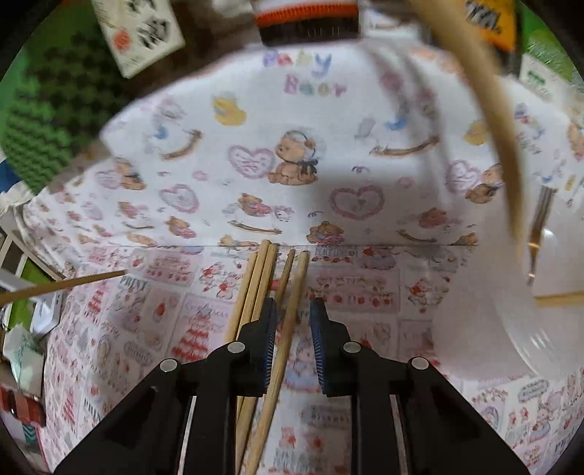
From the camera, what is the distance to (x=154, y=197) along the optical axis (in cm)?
15.6

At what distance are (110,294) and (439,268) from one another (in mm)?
341

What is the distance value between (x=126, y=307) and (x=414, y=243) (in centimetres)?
28.6

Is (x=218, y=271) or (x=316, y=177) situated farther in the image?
(x=218, y=271)

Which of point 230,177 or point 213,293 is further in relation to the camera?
point 213,293

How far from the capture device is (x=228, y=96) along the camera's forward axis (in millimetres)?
88

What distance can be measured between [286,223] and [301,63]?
114 millimetres

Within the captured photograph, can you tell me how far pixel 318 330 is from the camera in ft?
0.304

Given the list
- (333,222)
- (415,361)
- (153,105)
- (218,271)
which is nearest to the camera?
(415,361)

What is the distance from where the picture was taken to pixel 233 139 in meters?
0.110

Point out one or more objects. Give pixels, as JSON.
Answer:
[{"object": "plastic cup", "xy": [485, 321]}, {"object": "fork", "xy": [538, 234]}]

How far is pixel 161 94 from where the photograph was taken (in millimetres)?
86

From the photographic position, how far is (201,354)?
0.483 ft

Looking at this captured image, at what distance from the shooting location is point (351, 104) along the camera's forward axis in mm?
86

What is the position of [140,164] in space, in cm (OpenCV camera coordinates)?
(-10.9, -5.9, 12.6)

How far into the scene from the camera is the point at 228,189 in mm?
144

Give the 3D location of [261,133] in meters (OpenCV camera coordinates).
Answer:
(-0.016, -0.059, 0.106)

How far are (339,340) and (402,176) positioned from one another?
0.323 feet
